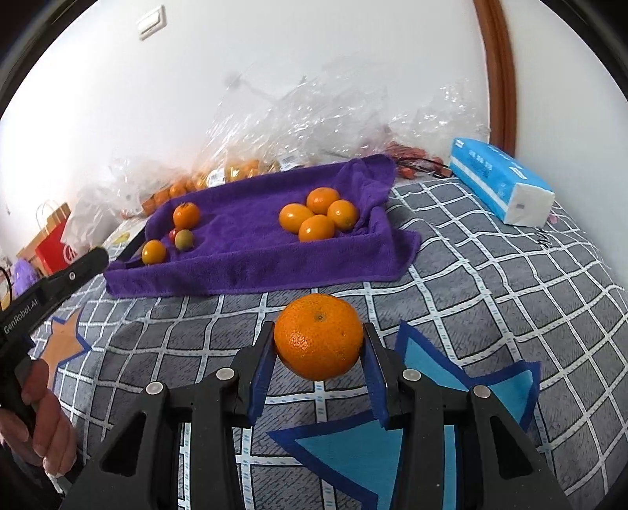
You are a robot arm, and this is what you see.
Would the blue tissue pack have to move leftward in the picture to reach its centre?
yes
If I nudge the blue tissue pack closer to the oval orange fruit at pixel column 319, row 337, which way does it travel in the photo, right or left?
left
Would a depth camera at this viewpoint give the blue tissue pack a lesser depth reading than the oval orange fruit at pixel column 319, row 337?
no
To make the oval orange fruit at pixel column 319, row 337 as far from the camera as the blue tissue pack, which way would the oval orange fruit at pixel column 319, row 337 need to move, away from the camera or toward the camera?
away from the camera
